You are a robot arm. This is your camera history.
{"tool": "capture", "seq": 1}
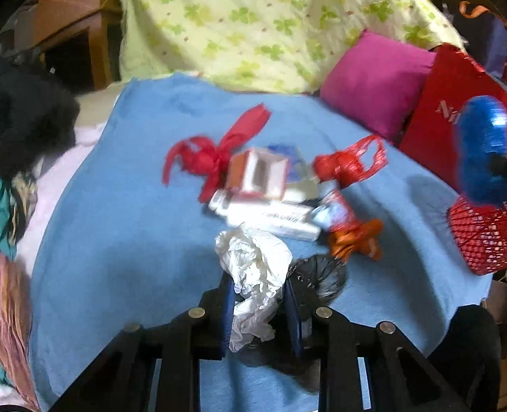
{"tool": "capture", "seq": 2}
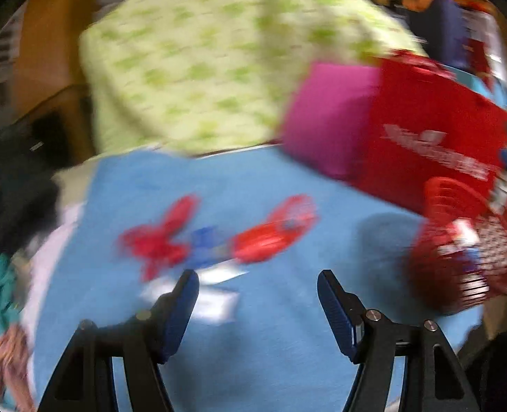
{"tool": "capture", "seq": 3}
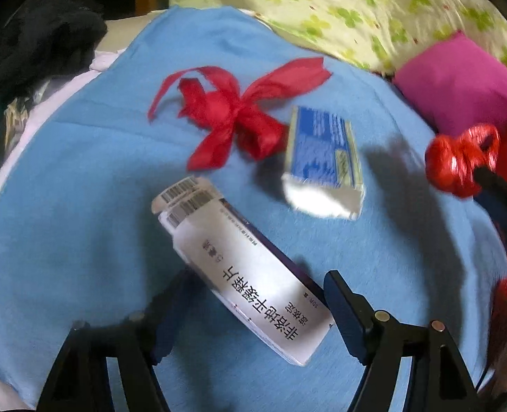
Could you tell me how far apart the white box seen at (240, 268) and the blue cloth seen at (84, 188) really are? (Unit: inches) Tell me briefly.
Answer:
approx 6.1 inches
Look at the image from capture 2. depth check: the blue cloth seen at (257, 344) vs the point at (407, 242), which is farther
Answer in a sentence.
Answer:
It would be the point at (407, 242).
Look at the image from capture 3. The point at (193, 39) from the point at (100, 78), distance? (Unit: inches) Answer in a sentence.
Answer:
I get 8.3 inches.
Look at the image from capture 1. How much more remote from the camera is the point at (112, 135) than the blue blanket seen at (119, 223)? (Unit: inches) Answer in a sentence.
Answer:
Depth difference is 7.2 inches.
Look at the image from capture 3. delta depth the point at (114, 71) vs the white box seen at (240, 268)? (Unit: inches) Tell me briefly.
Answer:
Approximately 6.8 inches.
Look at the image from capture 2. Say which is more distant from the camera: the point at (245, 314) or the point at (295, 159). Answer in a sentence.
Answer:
It's the point at (295, 159).
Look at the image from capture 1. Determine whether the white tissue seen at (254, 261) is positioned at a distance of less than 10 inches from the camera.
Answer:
yes
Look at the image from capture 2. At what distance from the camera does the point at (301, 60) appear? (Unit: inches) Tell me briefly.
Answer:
Approximately 27.9 inches.
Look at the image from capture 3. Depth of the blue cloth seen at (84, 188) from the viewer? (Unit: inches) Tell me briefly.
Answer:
Somewhere near 5.6 inches.
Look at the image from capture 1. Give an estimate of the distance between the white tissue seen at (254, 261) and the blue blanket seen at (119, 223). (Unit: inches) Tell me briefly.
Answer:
About 9.1 inches, straight-line.
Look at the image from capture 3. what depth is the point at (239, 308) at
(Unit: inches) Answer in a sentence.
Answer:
I'd say 3.6 inches.
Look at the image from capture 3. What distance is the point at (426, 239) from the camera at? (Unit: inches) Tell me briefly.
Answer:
Approximately 6.3 inches.
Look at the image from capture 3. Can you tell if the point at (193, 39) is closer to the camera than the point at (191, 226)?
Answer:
no
